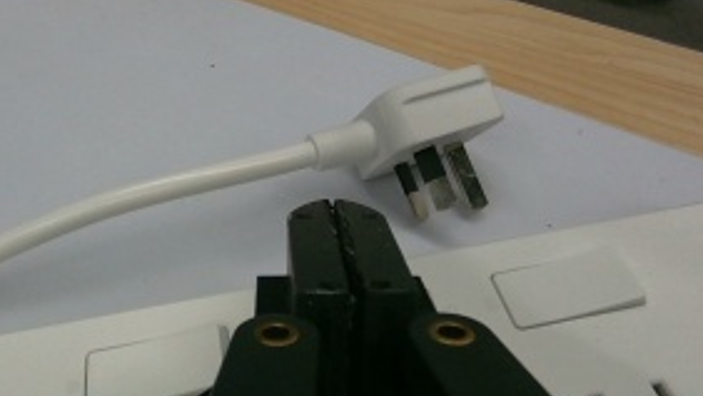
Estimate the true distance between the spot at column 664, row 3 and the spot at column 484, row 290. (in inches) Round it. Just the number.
62
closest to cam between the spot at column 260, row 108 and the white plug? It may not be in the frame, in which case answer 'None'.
white plug
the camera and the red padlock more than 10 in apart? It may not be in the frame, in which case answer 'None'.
None
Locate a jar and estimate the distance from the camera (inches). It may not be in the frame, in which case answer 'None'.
None
